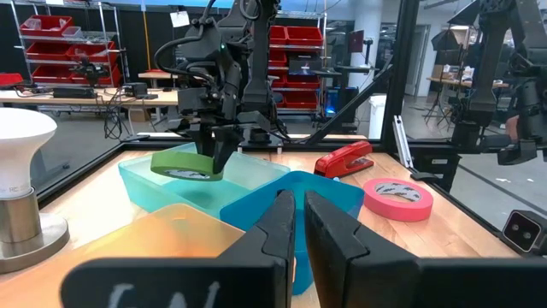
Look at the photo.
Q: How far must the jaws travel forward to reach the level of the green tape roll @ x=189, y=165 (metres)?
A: That'd be 0.290 metres.
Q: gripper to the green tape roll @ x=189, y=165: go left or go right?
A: I'm going with left.
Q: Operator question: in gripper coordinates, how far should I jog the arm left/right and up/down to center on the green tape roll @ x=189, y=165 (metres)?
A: You'd move 0.142 metres to the left and 0.099 metres down.
